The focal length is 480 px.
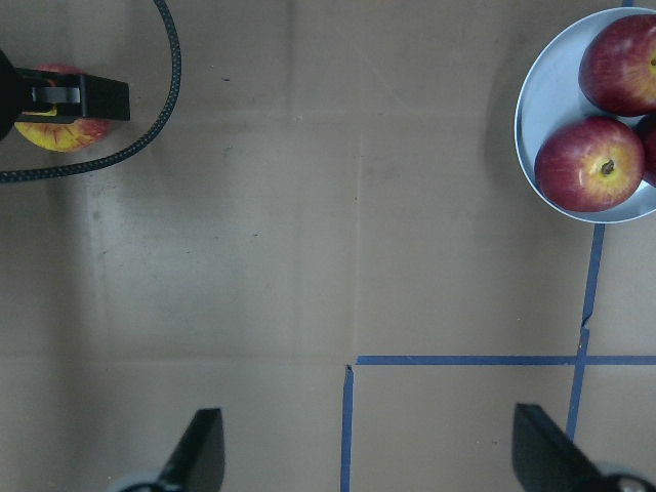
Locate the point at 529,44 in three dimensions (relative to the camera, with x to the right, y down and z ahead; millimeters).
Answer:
(176, -179, 417)

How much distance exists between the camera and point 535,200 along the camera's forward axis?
44.8cm

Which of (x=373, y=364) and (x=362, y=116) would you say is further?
(x=373, y=364)

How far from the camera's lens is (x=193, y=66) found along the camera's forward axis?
0.416 metres

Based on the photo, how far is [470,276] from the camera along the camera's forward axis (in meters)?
0.464

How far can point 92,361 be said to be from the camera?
1.553 feet

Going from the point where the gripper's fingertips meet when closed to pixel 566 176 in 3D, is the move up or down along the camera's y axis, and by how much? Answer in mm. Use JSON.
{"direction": "up", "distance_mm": 115}

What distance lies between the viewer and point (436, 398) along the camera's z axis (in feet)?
1.618

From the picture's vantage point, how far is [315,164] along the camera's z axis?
1.433 feet

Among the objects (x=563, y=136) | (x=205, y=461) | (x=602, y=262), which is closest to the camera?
(x=205, y=461)

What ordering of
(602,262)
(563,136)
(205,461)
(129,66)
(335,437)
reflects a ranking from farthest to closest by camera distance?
(335,437), (602,262), (129,66), (563,136), (205,461)

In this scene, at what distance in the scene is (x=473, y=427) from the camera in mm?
502

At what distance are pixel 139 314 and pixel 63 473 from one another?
203 mm

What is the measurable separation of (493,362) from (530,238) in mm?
132

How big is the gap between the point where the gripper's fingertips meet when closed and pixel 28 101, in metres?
0.282

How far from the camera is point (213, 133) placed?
1.407 feet

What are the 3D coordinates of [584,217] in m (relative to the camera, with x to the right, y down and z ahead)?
(0.234, -0.027, 0.435)

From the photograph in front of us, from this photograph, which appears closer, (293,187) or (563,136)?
(563,136)

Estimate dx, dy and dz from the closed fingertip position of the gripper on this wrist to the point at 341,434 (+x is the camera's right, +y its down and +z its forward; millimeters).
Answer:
(1, 138, 340)

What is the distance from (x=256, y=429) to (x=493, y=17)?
0.454 metres

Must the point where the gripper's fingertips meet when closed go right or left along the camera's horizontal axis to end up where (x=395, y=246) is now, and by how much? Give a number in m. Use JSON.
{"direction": "right", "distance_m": 0.051}

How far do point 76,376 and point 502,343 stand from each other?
0.430 meters

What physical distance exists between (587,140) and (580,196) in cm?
4.4

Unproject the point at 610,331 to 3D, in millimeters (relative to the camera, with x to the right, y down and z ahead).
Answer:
(285, 85, 481)

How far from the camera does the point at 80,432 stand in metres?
0.490

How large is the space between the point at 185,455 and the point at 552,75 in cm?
43.1
